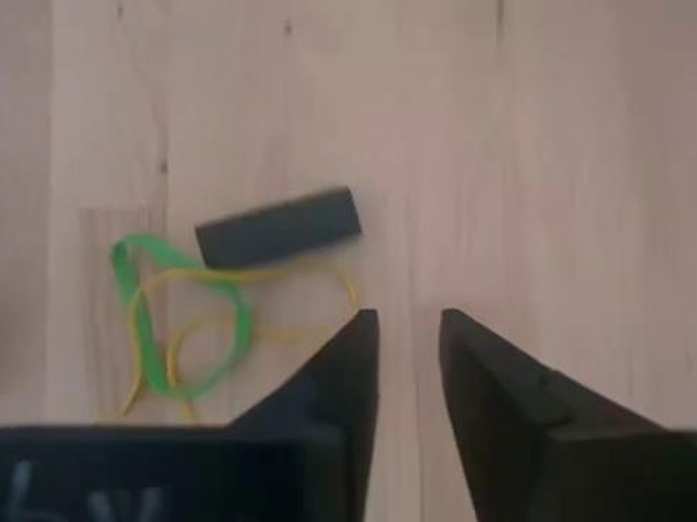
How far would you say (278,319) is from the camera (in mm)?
179

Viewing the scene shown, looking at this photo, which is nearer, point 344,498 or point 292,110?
point 344,498

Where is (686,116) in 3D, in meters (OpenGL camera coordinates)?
(0.137, 0.059, -0.188)

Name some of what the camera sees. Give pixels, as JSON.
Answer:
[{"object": "black band", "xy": [275, 229]}]

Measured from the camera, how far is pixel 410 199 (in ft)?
0.60

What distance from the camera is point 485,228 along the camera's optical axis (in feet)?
0.60

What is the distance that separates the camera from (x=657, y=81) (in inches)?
7.44

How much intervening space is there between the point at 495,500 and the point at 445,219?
0.402 ft

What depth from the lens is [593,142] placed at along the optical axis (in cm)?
18.6

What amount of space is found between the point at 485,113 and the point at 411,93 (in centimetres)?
3.1

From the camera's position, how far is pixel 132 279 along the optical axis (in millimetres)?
179

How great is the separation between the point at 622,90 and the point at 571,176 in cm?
4.2

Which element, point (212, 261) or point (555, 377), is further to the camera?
point (212, 261)

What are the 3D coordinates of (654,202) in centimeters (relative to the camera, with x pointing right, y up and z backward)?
(12.2, 2.3, -18.4)

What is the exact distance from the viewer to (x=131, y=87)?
18.7 cm

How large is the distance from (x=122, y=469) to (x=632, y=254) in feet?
0.65

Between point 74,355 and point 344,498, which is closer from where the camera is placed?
point 344,498

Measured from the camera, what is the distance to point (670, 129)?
187 mm
